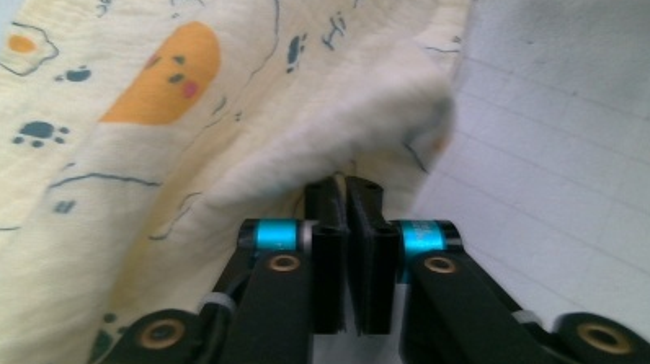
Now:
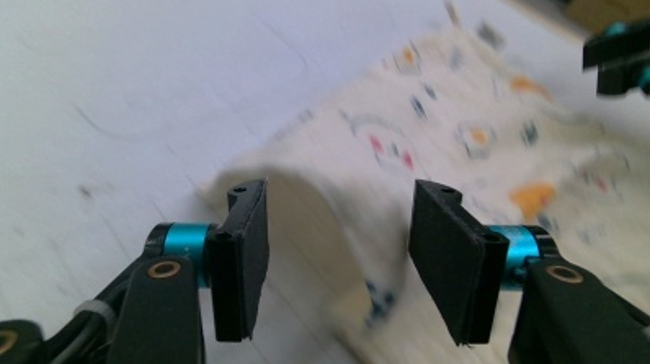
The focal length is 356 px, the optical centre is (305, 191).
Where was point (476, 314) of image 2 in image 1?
on the gripper
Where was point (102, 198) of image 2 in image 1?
out of view
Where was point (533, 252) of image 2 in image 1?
on the gripper
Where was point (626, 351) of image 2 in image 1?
on the gripper
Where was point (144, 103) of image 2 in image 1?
out of view
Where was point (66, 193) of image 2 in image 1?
out of view
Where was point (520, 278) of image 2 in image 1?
on the gripper
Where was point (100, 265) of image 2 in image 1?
out of view
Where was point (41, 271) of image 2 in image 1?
out of view
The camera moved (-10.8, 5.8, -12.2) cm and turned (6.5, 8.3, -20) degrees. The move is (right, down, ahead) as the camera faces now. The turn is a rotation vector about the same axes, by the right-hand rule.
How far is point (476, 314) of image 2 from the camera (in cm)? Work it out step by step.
Same point in image 1: it moves with the camera, so can't triangulate
Depth by eye: about 7.5 cm
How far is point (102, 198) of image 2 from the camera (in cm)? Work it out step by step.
Same point in image 1: out of view, so can't triangulate
Depth by eye: about 15.3 cm
